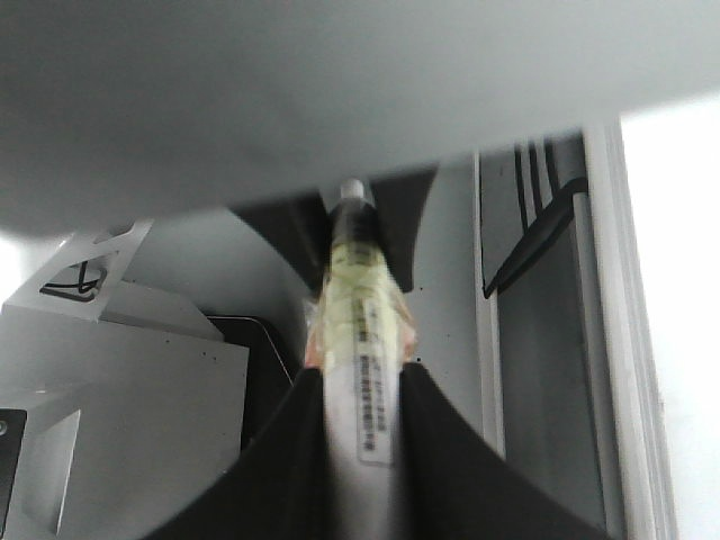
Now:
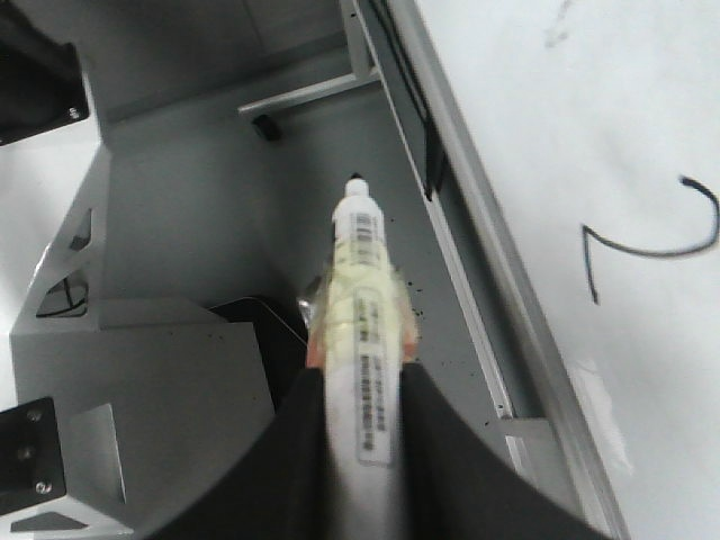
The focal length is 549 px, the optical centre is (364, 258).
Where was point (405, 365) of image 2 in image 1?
on the gripper
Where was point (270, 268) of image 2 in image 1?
[282, 294]
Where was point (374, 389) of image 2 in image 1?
moved
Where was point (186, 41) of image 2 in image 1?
hidden
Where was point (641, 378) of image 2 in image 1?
out of view
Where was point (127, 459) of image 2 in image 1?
[77, 477]
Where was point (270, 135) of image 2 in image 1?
hidden
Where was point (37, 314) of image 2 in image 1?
[42, 289]
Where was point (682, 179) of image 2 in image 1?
out of view
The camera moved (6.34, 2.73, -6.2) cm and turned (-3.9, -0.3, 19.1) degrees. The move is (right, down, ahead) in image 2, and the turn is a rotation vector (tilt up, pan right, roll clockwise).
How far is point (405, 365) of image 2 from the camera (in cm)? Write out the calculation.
Same point in image 1: it moves with the camera, so can't triangulate
Estimated depth ~ 11.5 cm
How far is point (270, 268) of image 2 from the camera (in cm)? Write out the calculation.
Same point in image 1: (282, 294)
Lens distortion: small
Corrected for the turn = (282, 294) rotated by (3.9, 0.3, -19.1) degrees = (295, 282)
Disparity in x = 295 - 270 = 25 px
Pixels from centre = 295 - 364 = -69 px
Depth = (focal length * move right - pixels from centre * move ahead) / disparity = (549 * 6.34 - (-69) * (-6.2)) / 25 = (3480.66 - 427.8) / 25 = 3052.86 / 25 = 122.1 cm
